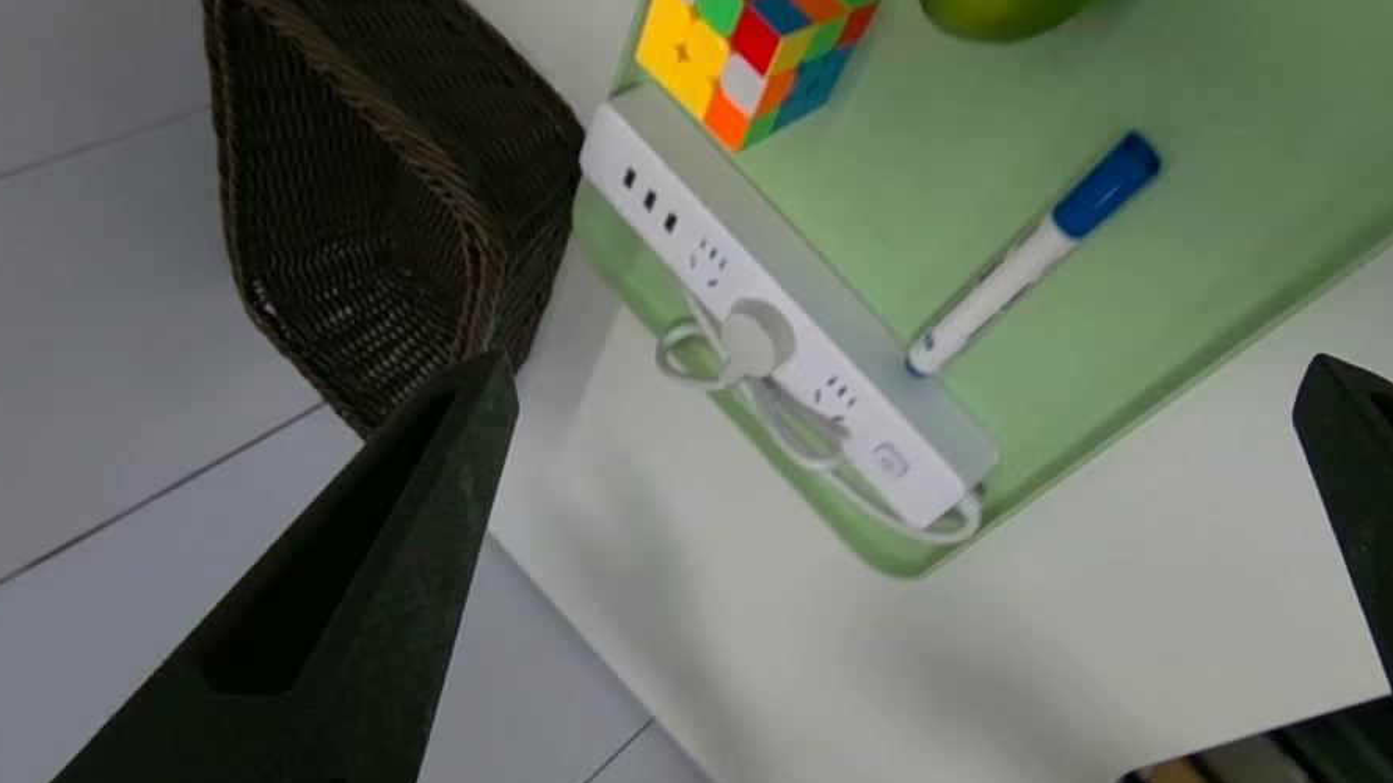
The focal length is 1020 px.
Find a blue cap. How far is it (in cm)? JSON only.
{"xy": [1130, 165], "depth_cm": 32.8}
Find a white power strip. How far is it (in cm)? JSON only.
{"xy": [670, 181], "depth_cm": 44.9}
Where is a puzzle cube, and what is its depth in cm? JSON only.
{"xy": [761, 8], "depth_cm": 33.8}
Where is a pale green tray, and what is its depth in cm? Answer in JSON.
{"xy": [1318, 44], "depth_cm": 28.7}
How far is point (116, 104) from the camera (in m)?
0.491
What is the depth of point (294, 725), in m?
0.070
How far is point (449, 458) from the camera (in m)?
0.099
